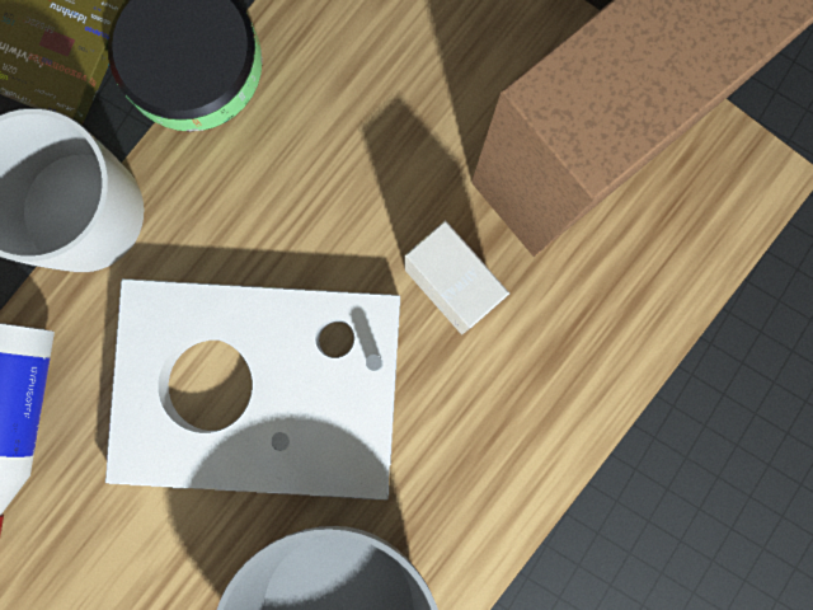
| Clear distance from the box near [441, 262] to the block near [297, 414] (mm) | 13 mm |
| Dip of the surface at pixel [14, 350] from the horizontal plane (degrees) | 35° |
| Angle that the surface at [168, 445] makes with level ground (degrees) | 0° |
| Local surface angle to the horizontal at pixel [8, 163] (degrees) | 87° |
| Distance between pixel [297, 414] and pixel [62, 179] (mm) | 200 mm |
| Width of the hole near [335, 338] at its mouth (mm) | 23 mm |
